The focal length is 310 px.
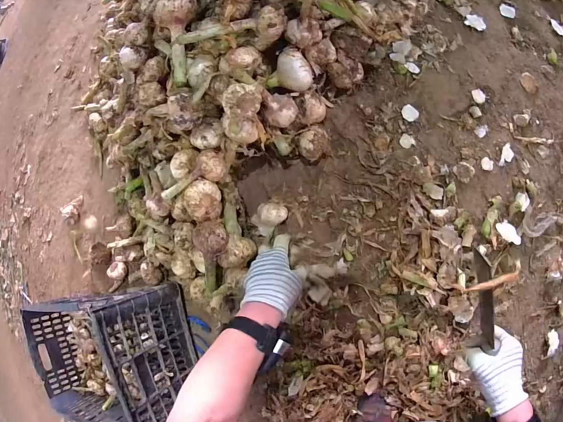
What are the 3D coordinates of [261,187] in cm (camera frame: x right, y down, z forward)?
(-3.4, -4.1, 53.6)

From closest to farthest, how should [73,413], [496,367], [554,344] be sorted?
[496,367]
[554,344]
[73,413]

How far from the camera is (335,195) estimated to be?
0.489 m

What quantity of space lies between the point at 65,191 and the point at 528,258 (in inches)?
46.22

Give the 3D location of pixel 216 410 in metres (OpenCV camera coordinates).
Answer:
(-0.073, 0.210, 0.271)

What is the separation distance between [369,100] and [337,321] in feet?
1.226

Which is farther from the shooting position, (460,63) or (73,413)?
(73,413)

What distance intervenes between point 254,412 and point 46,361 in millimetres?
576

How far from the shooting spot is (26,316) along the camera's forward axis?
1.759 ft

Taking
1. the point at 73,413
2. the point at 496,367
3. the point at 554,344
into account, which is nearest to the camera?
the point at 496,367

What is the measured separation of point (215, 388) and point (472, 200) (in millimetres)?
449

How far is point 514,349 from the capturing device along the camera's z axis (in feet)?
0.882

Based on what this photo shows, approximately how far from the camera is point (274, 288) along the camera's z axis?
414 mm

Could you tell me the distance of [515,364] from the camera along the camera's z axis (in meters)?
0.260

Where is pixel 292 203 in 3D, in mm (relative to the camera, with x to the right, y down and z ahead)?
(19, -13, 514)

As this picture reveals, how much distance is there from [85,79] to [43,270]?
0.675 meters

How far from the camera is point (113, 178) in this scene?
2.278 feet

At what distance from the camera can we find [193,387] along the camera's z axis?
11.44 inches

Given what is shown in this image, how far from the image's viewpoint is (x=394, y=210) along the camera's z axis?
1.493 ft

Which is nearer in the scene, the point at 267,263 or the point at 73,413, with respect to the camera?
the point at 267,263

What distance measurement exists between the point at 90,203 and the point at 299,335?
2.162ft

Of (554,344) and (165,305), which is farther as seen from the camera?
(165,305)

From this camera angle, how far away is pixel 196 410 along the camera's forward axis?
0.864ft
